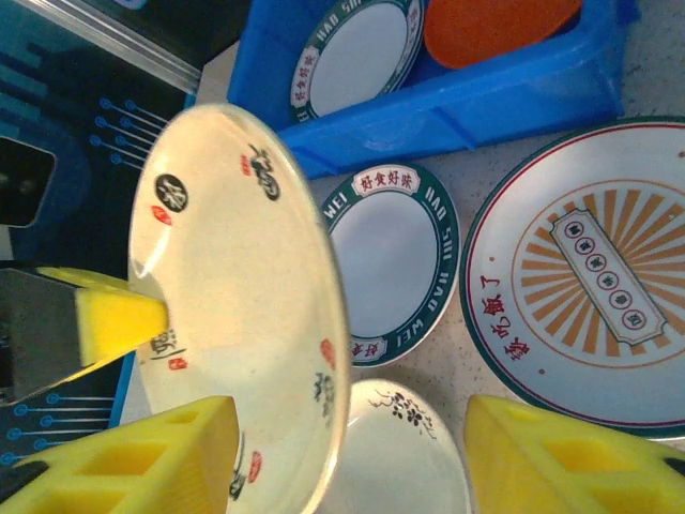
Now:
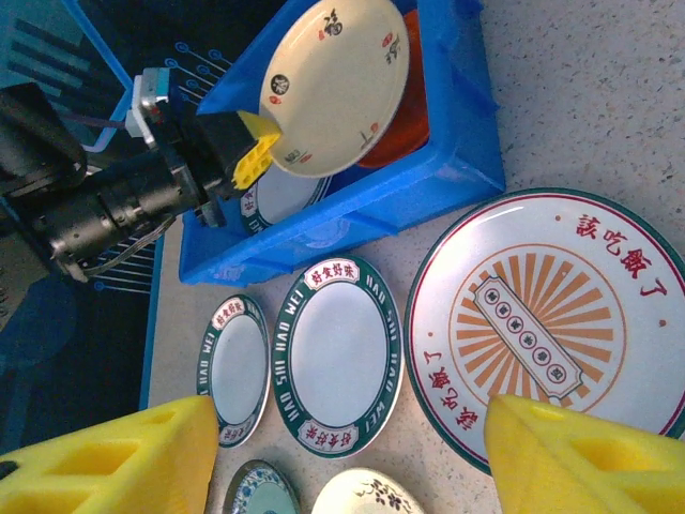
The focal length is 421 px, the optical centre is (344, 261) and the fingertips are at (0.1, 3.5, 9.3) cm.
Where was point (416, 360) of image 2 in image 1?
[471, 283]
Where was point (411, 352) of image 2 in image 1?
[467, 274]
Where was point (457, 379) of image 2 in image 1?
[513, 309]
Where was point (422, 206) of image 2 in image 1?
[517, 117]
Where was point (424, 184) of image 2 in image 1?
[540, 85]
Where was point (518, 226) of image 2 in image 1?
[627, 158]
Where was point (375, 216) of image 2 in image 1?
[459, 120]
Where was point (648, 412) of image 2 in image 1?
out of view
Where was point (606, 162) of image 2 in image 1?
out of view
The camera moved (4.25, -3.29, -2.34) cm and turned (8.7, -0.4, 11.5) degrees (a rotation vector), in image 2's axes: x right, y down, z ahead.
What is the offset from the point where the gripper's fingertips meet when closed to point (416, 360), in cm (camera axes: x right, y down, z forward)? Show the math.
In image 1: (471, 283)
Lens distortion: small
Without the rotation = (471, 283) rotated by (-8.7, 0.4, -11.5) degrees = (484, 321)
Disparity in x = 484 - 416 = 68 px
Pixels from centre = 484 - 344 = 140 px
Depth = (focal length * move right - pixels from centre * move ahead) / disparity = (421 * 4.25 - 140 * (-2.34)) / 68 = (1789.25 - (-327.6)) / 68 = 2116.85 / 68 = 31.1 cm
Right of the camera = (x - centre x) * depth / focal length = (416 - 344) * 31.1 / 421 = 5.3 cm
Down from the camera = (y - centre y) * depth / focal length = (360 - 261) * 31.1 / 421 = 7.3 cm
From the fingertips = (right, down, depth) - fingertips = (5.3, 7.3, 31.1) - (0.1, 3.5, 9.3) = (5.2, 3.8, 21.8) cm
If I closed now, would that point be between the fingertips? no
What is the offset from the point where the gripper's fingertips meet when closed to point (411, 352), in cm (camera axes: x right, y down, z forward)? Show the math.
In image 1: (467, 274)
Lens distortion: small
Without the rotation = (467, 274) rotated by (-8.7, 0.4, -11.5) degrees = (478, 313)
Disparity in x = 478 - 411 = 67 px
Pixels from centre = 478 - 344 = 134 px
Depth = (focal length * move right - pixels from centre * move ahead) / disparity = (421 * 4.25 - 134 * (-2.34)) / 67 = (1789.25 - (-313.56)) / 67 = 2102.81 / 67 = 31.4 cm
Right of the camera = (x - centre x) * depth / focal length = (411 - 344) * 31.4 / 421 = 5.0 cm
Down from the camera = (y - centre y) * depth / focal length = (352 - 261) * 31.4 / 421 = 6.8 cm
From the fingertips = (right, down, depth) - fingertips = (5.0, 6.8, 31.4) - (0.1, 3.5, 9.3) = (4.9, 3.3, 22.1) cm
If I closed now, would that point be between the fingertips? no
